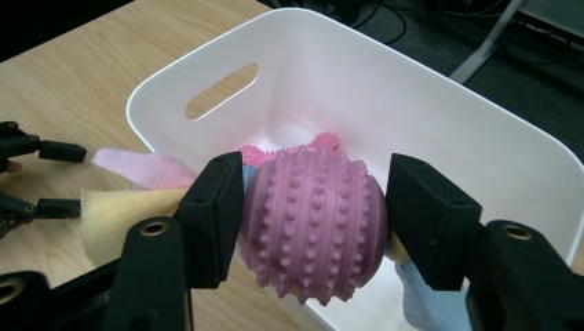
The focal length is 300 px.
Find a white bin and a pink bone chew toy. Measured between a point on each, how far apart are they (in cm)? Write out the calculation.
White bin: at (338, 86), depth ≈ 29.1 cm
Pink bone chew toy: at (310, 242), depth ≈ 8.9 cm
Difference across the image ≈ 10.7 cm
Depth difference = 29.1 - 8.9 = 20.2 cm
Distance = √(difference across the image² + depth difference²) = √(10.7² + 20.2²) = 22.9 cm
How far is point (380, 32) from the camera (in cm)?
157.0
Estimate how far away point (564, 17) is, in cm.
115.7
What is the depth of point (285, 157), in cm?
11.0
